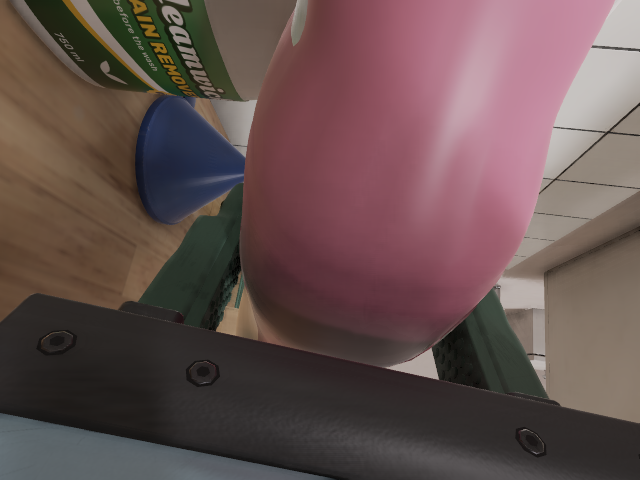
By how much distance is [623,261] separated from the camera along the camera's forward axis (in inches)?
23.44

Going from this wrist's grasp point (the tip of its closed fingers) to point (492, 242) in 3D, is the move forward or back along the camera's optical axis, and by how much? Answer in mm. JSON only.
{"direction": "back", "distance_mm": 87}

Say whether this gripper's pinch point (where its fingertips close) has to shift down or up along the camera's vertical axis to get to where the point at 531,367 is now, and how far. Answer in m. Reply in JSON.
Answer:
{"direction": "down", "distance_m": 0.034}

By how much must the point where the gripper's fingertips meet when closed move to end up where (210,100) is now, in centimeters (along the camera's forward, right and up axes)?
(27.8, -12.6, 14.6)

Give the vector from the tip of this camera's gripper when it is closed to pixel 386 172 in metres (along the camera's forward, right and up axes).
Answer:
(-0.093, 0.002, 0.006)

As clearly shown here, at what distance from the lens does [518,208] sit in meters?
0.067

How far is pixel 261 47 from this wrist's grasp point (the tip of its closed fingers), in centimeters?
10.4

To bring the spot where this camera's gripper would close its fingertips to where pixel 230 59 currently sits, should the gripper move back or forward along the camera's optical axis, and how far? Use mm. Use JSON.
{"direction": "forward", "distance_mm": 47}

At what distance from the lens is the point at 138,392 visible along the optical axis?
5.3 cm

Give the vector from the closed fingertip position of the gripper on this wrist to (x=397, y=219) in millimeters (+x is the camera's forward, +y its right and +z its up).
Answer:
(-91, 4, -1)

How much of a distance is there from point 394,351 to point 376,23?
0.063m

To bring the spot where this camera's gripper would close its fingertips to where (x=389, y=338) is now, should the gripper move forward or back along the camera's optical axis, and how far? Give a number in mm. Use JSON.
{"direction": "back", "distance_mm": 72}

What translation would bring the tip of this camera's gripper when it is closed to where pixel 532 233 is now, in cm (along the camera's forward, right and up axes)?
(49.1, 33.3, 0.7)

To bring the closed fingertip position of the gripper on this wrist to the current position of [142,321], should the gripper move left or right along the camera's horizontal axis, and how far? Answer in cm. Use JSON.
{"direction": "left", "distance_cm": 3.6}

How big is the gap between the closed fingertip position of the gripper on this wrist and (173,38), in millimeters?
126

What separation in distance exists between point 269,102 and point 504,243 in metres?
0.048

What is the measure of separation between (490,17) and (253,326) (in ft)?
0.347

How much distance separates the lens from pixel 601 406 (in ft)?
1.980

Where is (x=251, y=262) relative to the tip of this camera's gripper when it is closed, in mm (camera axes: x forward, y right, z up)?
(-65, -23, -9)

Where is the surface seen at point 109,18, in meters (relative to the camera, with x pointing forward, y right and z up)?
(0.185, -0.097, 0.102)
